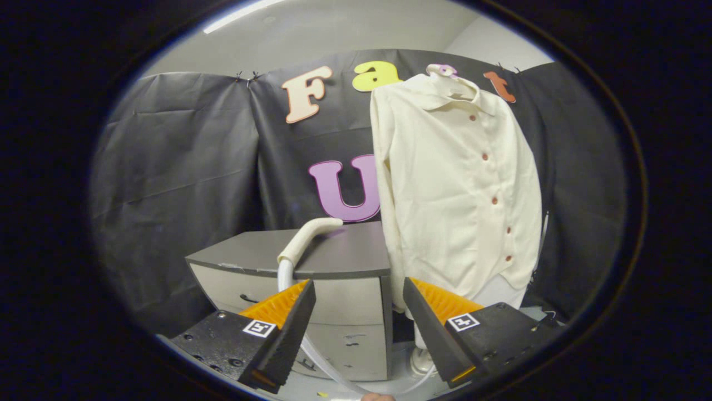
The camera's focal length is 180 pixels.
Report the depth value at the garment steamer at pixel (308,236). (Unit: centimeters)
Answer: Depth: 37.4 centimetres.
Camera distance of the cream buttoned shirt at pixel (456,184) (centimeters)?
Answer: Approximately 30.2 centimetres.
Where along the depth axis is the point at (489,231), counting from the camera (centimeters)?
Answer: The point at (489,231) sits about 29.5 centimetres away.
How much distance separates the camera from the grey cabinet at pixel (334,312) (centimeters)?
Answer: The camera is 27.5 centimetres from the grey cabinet at pixel (334,312).
